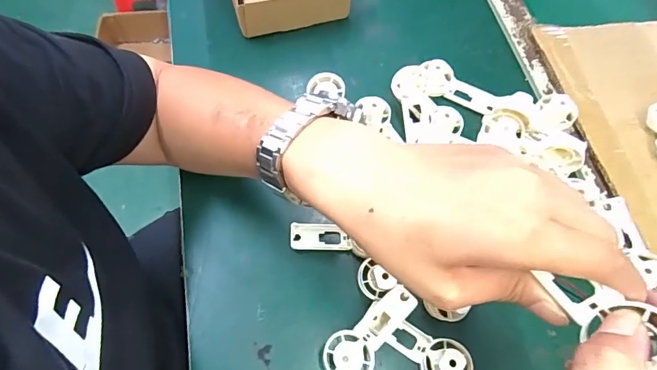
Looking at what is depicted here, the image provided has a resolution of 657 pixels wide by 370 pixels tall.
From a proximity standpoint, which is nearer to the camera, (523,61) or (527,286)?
(527,286)

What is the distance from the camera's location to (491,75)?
505 mm

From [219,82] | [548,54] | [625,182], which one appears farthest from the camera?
[548,54]

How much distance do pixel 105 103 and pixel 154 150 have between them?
0.246ft

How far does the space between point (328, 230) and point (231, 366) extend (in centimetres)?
14.7

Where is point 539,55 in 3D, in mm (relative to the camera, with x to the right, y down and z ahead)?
(241, -149, 514)

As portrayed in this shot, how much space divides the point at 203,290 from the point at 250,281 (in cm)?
4.3

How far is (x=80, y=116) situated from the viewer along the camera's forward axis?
272mm

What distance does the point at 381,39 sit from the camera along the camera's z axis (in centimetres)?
52.1

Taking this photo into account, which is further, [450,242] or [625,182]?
[625,182]

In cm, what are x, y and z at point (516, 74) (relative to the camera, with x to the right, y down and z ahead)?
(21.4, -12.7, 50.9)

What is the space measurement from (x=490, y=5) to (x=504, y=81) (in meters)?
0.120

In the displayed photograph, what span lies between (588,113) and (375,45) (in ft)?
0.788

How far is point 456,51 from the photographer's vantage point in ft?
1.685

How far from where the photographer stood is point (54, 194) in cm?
26.5

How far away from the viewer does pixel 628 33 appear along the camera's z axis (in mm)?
556

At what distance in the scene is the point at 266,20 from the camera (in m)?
0.485

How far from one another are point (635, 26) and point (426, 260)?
1.727ft

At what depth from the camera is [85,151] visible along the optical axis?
0.956 feet

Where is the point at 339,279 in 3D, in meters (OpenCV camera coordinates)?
(0.009, 0.087, 0.389)

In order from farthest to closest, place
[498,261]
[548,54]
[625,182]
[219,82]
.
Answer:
[548,54] → [625,182] → [219,82] → [498,261]

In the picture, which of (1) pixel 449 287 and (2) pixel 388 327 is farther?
(2) pixel 388 327

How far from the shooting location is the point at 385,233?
0.220 m
